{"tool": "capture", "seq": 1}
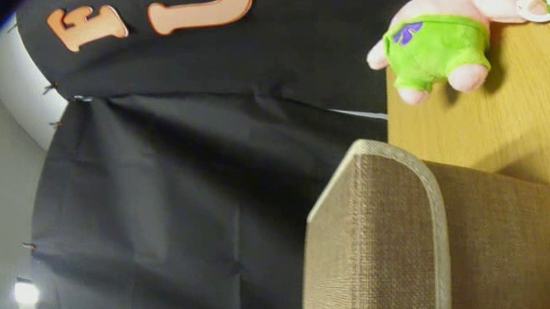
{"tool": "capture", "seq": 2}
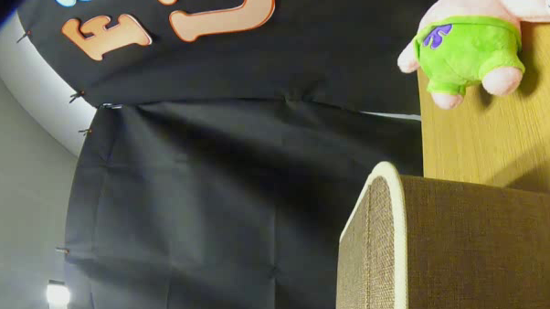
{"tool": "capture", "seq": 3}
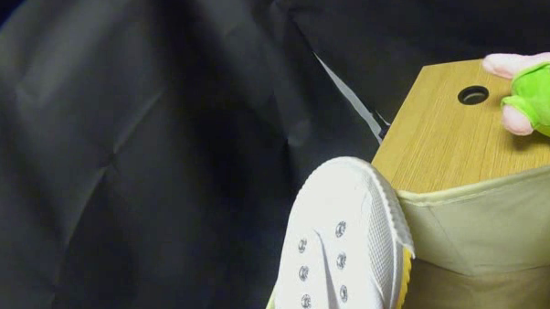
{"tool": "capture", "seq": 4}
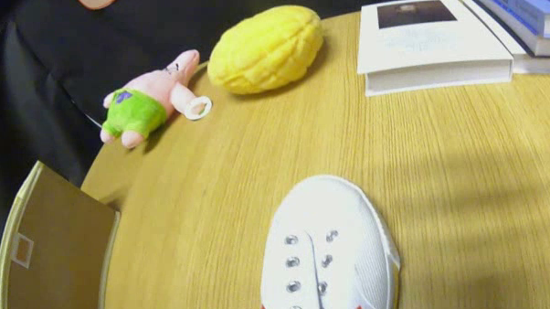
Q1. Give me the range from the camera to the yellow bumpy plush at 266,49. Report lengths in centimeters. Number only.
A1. 36

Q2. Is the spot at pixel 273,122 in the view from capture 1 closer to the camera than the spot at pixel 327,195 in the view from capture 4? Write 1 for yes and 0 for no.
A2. 0

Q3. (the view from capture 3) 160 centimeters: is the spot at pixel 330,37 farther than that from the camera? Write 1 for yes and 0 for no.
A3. 0

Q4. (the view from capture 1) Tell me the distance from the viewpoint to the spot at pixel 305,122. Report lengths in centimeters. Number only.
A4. 107

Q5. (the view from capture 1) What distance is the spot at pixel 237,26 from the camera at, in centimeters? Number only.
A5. 84

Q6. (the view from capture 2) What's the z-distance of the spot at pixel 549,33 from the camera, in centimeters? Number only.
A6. 20

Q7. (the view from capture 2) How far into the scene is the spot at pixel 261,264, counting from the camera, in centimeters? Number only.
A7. 86

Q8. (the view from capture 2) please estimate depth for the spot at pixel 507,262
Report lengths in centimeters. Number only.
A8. 14

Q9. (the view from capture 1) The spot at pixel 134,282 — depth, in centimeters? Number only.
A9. 84

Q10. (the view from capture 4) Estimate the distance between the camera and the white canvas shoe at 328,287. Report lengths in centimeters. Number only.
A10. 15

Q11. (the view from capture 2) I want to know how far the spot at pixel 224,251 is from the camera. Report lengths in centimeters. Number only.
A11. 90

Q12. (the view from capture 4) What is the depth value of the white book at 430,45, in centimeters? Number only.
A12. 29

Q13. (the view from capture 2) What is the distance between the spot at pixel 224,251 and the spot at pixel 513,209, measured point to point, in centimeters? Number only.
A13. 86

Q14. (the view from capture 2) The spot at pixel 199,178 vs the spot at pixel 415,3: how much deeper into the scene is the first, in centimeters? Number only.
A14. 39

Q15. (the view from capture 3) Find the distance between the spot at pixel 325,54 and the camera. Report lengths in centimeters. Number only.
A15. 93

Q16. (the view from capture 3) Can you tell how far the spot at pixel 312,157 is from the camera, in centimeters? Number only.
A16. 93

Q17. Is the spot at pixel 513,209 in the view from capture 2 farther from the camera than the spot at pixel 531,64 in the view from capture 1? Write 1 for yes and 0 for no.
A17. 0

